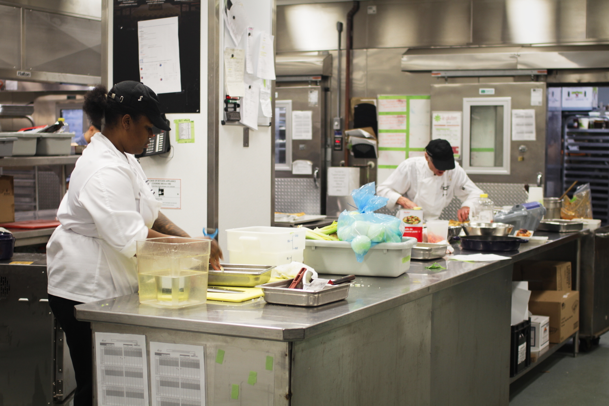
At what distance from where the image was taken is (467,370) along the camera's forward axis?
293cm

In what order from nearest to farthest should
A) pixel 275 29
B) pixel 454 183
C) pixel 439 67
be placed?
pixel 275 29
pixel 454 183
pixel 439 67

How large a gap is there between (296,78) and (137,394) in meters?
5.63

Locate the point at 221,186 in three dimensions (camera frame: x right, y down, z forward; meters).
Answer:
(-0.47, -0.09, 3.34)

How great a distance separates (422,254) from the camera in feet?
10.2

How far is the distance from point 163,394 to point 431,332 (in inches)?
47.8

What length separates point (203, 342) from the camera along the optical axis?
5.86ft

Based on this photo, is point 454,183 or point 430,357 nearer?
point 430,357

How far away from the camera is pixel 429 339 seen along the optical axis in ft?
8.29

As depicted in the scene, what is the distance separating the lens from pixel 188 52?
3268 mm

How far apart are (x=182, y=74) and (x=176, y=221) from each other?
32.6 inches

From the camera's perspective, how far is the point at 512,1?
6672 mm

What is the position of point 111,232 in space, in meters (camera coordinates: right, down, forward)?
(-0.66, 0.10, 2.02)

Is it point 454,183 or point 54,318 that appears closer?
point 54,318

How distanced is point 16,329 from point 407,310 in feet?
6.58

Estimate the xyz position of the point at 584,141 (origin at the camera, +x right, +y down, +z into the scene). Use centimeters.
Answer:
(384, -84, 808)

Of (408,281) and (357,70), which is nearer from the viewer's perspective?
(408,281)

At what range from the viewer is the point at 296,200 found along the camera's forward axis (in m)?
7.23

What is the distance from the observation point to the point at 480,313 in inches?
121

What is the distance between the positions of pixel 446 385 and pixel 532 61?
459 centimetres

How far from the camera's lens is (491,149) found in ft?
21.2

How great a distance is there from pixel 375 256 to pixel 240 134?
132 cm

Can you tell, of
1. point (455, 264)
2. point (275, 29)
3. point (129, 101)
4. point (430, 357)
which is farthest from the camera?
point (275, 29)
